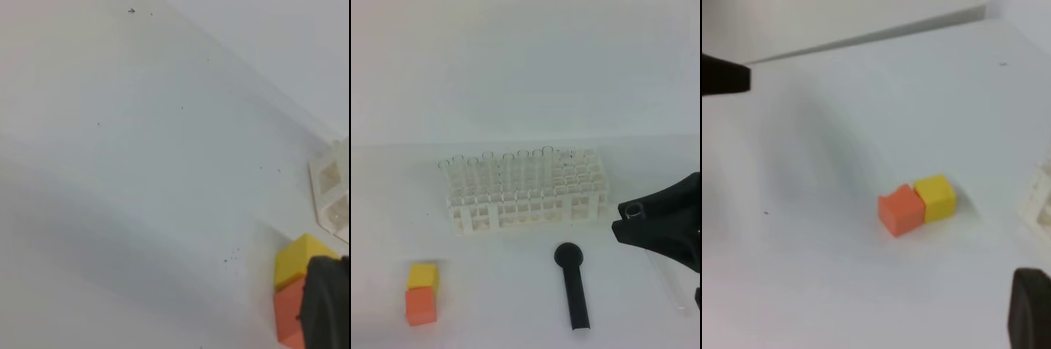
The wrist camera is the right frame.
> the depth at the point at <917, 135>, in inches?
approx. 21.8 inches
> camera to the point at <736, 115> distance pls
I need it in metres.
approx. 0.572 metres
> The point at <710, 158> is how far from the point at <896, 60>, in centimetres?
approx. 30.5 centimetres
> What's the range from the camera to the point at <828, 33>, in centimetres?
approx. 74.0 centimetres
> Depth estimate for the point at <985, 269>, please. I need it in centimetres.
approx. 42.6 centimetres
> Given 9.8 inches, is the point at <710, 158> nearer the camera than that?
nope
